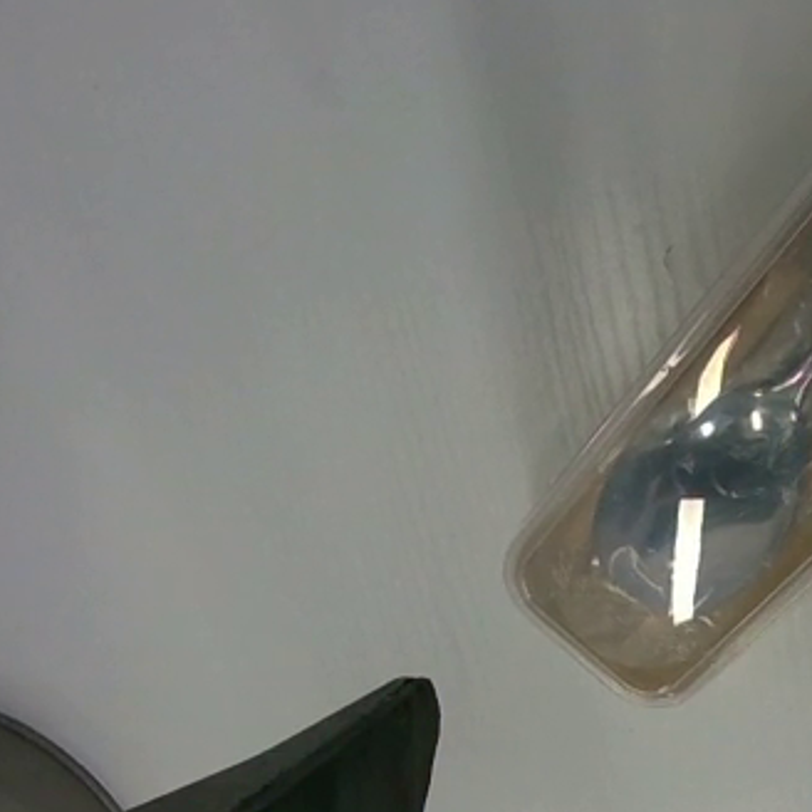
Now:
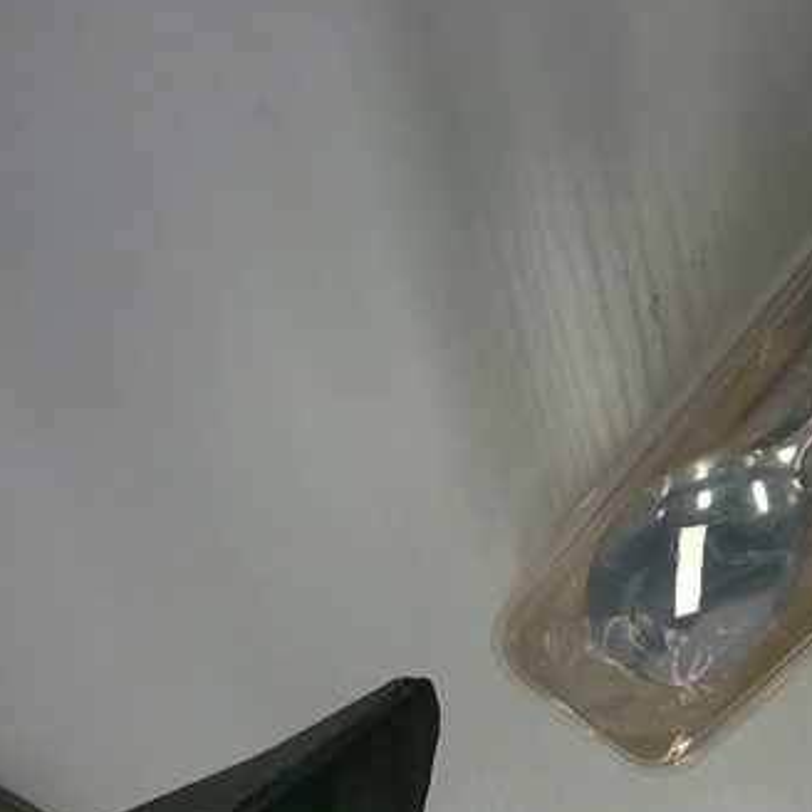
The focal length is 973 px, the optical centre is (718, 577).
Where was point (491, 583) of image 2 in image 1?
[507, 527]
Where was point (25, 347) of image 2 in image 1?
[90, 296]
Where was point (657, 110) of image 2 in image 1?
[674, 69]
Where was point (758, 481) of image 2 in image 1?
[757, 414]
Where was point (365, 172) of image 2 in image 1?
[407, 128]
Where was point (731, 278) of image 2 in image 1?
[739, 229]
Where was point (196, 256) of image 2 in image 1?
[250, 208]
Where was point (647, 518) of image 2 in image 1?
[653, 451]
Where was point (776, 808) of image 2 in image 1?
[773, 760]
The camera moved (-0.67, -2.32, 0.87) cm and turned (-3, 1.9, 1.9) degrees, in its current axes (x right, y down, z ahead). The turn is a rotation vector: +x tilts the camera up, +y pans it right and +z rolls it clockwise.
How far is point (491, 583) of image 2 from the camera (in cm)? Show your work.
In image 1: (507, 527)
Lens distortion: small
With the camera's turn undone = (507, 527) rotated by (3, -1.9, -1.9) degrees = (470, 483)
Shift in y = 483 − 583 = -100 px
Pixels from centre = 483 − 577 = -94 px
Depth = (focal length × move down − pixels from centre × move ahead) ÷ shift = (973 × (-2.32) − (-94) × 0.87) ÷ (-100) = (-2257.36 − (-81.78)) ÷ (-100) = -2175.58 ÷ (-100) = 21.8 cm
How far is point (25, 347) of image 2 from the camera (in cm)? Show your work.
In image 1: (90, 296)
Lens distortion: too large to triangulate
Estimated depth ≈ 21.5 cm
